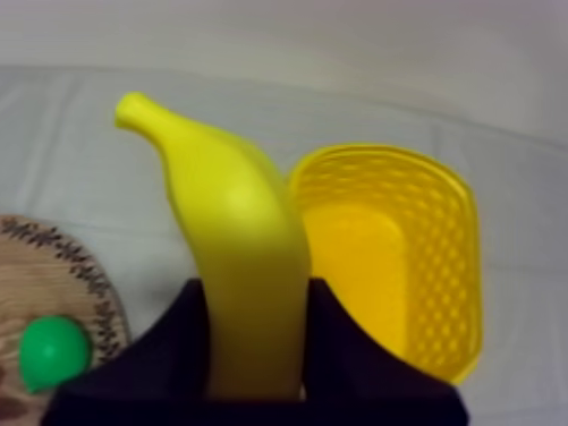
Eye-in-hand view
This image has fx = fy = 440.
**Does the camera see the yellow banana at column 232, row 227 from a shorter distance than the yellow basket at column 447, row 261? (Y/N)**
Y

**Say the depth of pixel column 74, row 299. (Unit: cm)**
39.0 cm

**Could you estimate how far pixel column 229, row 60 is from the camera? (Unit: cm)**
50.0 cm

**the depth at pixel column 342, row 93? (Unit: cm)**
53.4 cm

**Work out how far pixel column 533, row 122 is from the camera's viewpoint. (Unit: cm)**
54.7 cm

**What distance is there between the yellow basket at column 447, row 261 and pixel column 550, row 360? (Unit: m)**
0.218 m

